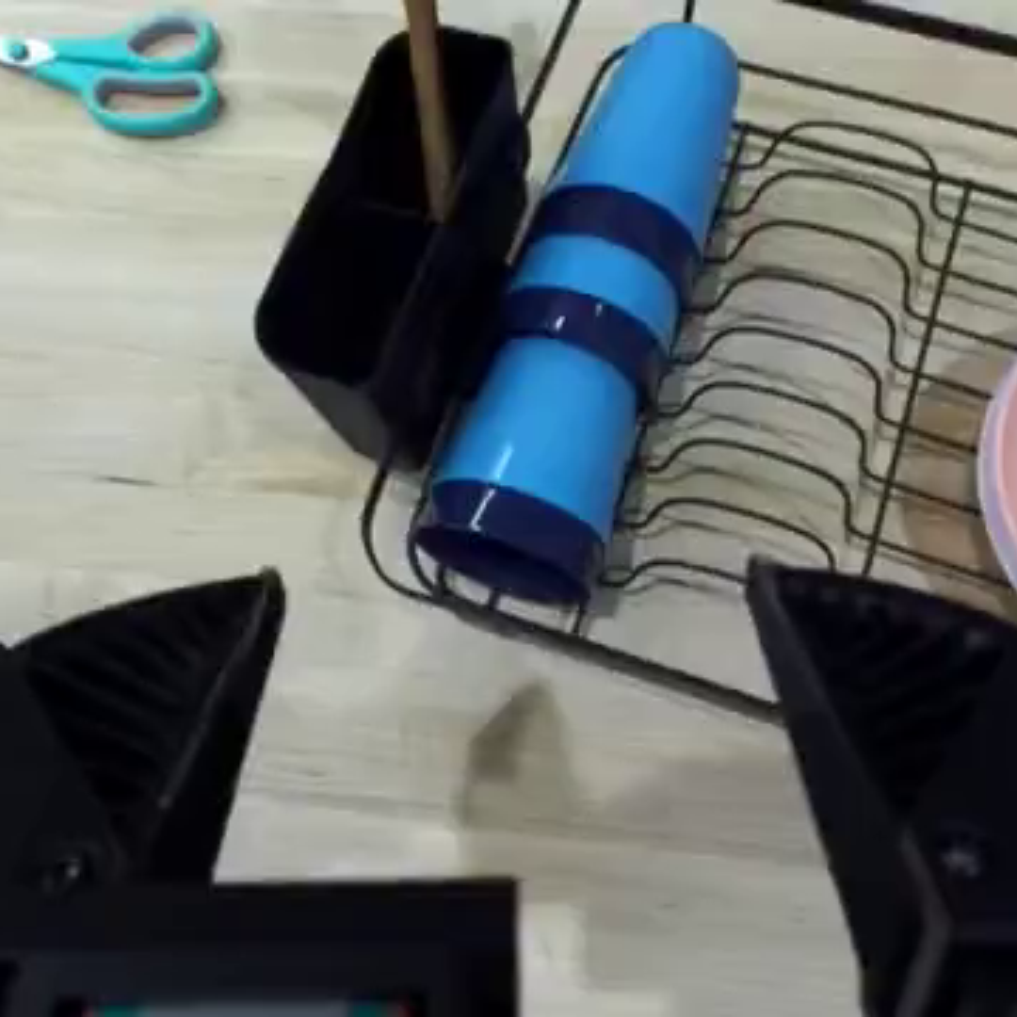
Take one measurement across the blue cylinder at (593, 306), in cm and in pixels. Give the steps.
True size ≈ 6.8 cm
Edges: (514, 280), (672, 333)
Apparent size = √((672 - 514)² + (333 - 280)²) = 167 px
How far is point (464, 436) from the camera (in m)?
0.409
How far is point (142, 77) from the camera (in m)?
0.559
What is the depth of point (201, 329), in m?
0.521
